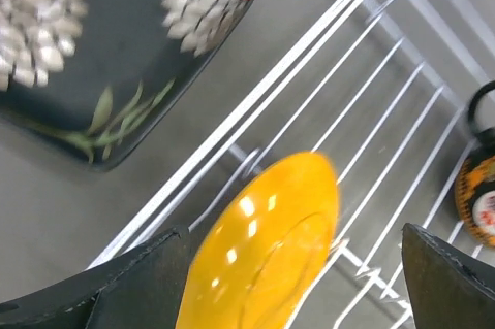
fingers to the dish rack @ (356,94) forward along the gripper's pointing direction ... 21 cm
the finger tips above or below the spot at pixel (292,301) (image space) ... Above
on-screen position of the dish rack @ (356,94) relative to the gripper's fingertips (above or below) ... Above
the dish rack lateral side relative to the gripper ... Right
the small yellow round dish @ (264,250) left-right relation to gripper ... Left
